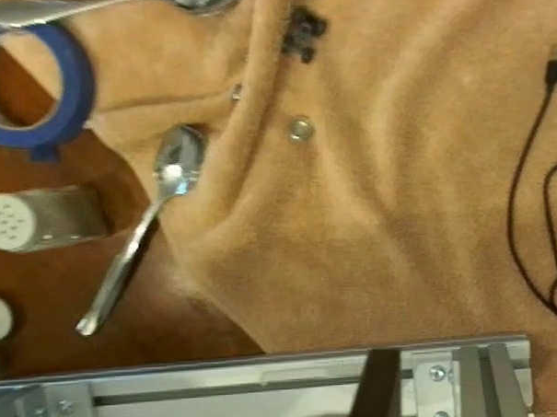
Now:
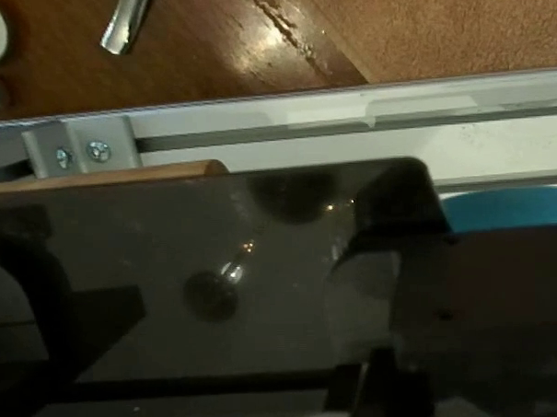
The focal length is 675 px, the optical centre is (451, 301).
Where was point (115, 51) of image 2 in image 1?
[87, 333]
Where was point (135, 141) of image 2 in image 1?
[93, 398]
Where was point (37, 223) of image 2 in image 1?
out of view
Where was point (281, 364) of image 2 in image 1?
out of view
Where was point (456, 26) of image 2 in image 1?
[326, 318]
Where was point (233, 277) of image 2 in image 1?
out of view
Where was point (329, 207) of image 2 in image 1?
out of view
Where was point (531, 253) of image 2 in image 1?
out of view
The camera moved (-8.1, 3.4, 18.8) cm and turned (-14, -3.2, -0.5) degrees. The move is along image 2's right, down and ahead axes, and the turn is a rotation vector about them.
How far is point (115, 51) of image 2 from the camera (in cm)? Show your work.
Match in image 1: (87, 333)
Lens distortion: small
With the camera's turn undone = (87, 333) rotated by (14, 3.2, 0.5) degrees = (129, 165)
Parallax in y = 165 - 51 = 114 px
Pixels from centre = 165 - 301 = -136 px
Depth = (focal length * move down - pixels from centre * move ahead) / parallax = (675 * 3.4 - (-136) * 18.8) / 114 = (2295 - (-2556.8)) / 114 = 4851.8 / 114 = 42.6 cm
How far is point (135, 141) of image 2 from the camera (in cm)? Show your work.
Match in image 1: (93, 398)
Lens distortion: small
With the camera's turn undone = (93, 398) rotated by (14, 3.2, 0.5) degrees = (141, 229)
Parallax in y = 229 - 141 = 88 px
Pixels from centre = 229 - 301 = -72 px
Depth = (focal length * move down - pixels from centre * move ahead) / parallax = (675 * 3.4 - (-72) * 18.8) / 88 = (2295 - (-1353.6)) / 88 = 3648.6 / 88 = 41.5 cm
